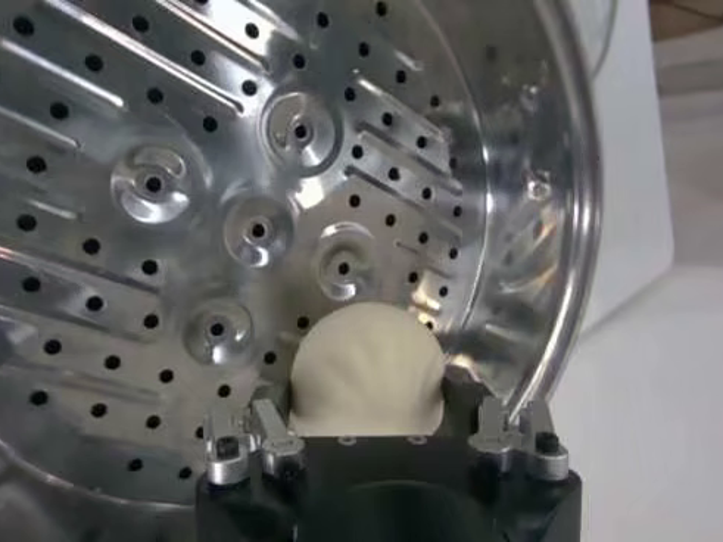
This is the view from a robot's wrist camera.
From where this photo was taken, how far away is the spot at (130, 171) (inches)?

7.9

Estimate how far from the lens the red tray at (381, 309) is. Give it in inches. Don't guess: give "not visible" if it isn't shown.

not visible

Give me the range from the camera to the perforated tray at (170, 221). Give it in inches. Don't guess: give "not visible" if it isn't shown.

8.3

